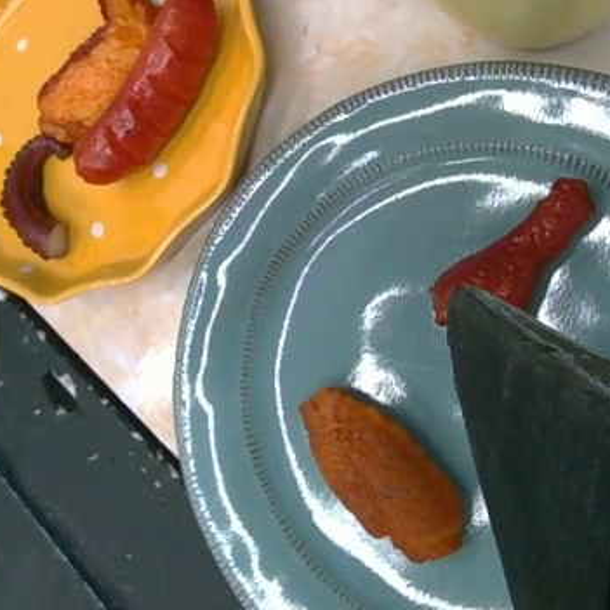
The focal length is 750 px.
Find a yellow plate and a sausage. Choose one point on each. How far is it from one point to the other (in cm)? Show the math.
Yellow plate: at (26, 18), depth: about 39.0 cm
Sausage: at (124, 141), depth: about 31.4 cm
Gap across the image: about 9.4 cm
Depth gap = 39.0 - 31.4 = 7.6 cm
Distance = sqrt(gap across the image^2 + depth gap^2) = sqrt(9.4^2 + 7.6^2) = 12.1 cm
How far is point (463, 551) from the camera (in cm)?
24.4
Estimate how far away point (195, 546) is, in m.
0.30
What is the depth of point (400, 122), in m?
0.27
